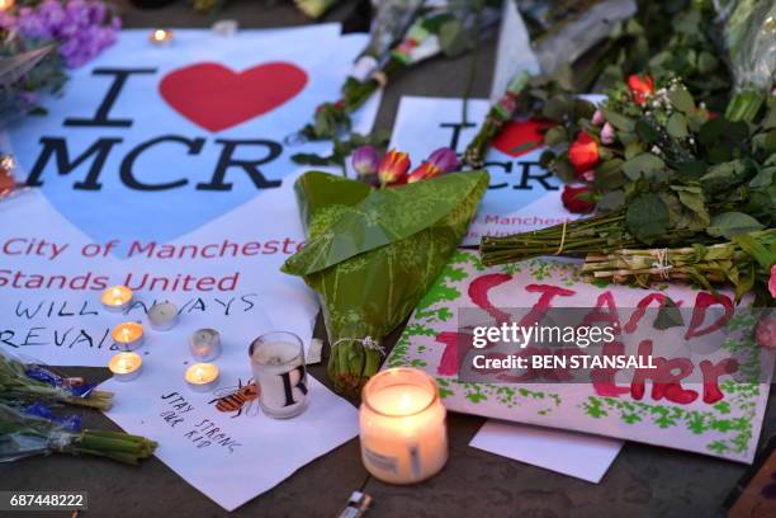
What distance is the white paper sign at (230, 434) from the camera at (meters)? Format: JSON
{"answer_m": 1.63}

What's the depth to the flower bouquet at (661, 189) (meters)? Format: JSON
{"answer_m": 1.80}

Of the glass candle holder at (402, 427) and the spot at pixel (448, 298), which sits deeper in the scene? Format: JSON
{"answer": "spot at pixel (448, 298)"}

